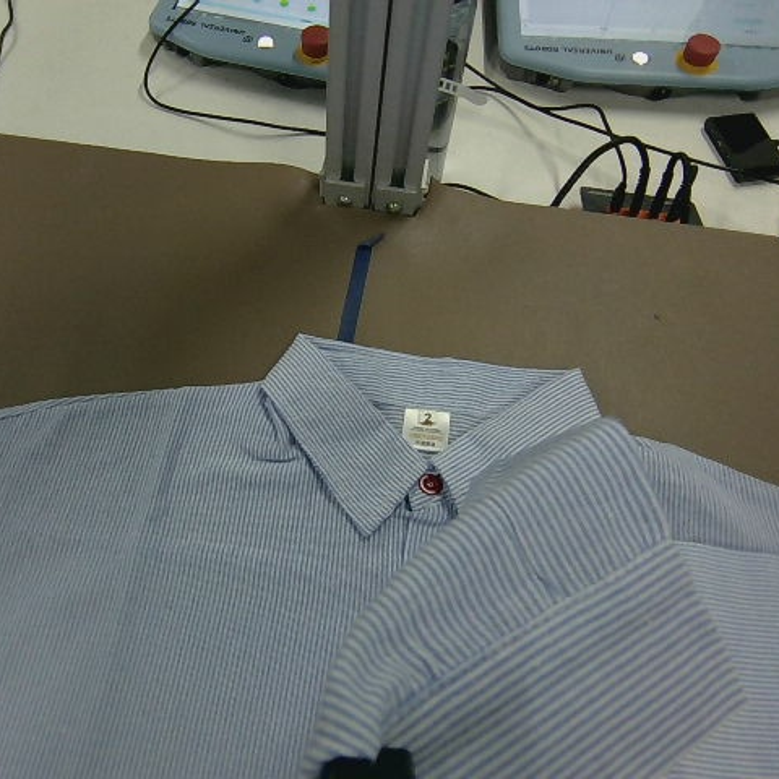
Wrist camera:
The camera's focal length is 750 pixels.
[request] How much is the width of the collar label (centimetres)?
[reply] ~2.6 cm
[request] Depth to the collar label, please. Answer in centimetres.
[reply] ~42.5 cm
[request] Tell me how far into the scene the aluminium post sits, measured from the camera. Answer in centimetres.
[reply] ~42.1 cm
